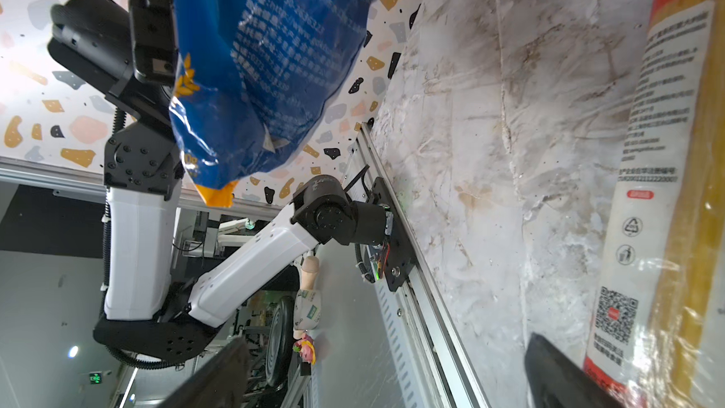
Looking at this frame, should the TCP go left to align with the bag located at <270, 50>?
yes
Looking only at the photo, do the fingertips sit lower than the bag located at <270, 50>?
Yes.
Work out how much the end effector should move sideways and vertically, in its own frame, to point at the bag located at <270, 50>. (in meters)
The sideways and vertical offset from the gripper's axis to the bag located at <270, 50> is 0.058 meters left and 0.082 meters up.
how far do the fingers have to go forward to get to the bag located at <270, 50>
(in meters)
0.099 meters in the pointing direction.
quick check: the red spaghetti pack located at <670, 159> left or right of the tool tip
Right!
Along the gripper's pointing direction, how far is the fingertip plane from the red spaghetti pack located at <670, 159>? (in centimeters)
The red spaghetti pack located at <670, 159> is 7.4 centimeters ahead.
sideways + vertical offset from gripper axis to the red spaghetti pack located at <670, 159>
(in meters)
The sideways and vertical offset from the gripper's axis to the red spaghetti pack located at <670, 159> is 0.149 meters right and 0.035 meters up.
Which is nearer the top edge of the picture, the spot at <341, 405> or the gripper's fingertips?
The gripper's fingertips are closer to the top edge than the spot at <341, 405>.
